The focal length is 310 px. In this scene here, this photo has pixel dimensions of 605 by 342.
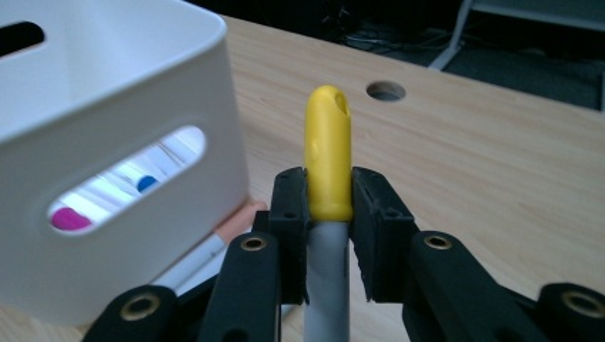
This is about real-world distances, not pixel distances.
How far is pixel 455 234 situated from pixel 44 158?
0.264m

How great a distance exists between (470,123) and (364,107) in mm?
118

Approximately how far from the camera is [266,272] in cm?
5.9

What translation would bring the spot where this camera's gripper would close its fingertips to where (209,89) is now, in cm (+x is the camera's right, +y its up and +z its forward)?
(-5.9, 5.1, 5.7)

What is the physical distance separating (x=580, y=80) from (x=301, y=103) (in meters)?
1.883

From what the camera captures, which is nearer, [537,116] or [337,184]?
[337,184]

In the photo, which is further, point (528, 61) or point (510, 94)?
point (528, 61)

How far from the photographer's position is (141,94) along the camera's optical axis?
0.139 m

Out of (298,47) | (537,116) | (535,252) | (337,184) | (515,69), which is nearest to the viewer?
(337,184)

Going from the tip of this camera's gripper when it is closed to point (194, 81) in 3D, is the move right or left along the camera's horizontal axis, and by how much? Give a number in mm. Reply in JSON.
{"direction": "left", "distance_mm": 64}

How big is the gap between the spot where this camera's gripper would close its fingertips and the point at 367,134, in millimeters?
235

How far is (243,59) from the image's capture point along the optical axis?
0.461 meters

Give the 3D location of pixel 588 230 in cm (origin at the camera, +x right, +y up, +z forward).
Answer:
(22.9, -4.8, 24.7)

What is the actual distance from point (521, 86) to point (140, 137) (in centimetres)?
187.4

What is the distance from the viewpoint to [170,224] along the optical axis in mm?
197

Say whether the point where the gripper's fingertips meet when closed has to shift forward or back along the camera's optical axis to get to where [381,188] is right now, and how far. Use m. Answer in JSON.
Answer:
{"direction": "back", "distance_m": 0.024}

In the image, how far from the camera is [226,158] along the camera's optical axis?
0.209 meters

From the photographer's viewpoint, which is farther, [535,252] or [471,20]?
[471,20]

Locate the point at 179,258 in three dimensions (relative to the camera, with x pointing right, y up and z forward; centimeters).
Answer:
(-8.8, -6.3, 22.2)

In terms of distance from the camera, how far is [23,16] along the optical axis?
0.280 meters

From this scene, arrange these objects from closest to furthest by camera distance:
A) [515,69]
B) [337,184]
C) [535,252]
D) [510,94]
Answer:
[337,184] → [535,252] → [510,94] → [515,69]

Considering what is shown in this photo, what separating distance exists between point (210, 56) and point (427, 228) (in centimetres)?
20.5

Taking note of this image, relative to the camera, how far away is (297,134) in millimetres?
337

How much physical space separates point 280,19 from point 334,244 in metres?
1.777

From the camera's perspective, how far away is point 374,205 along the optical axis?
80 millimetres

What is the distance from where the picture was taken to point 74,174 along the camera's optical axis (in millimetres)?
134

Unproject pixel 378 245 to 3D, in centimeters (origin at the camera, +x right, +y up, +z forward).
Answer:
(1.8, -1.8, 7.4)
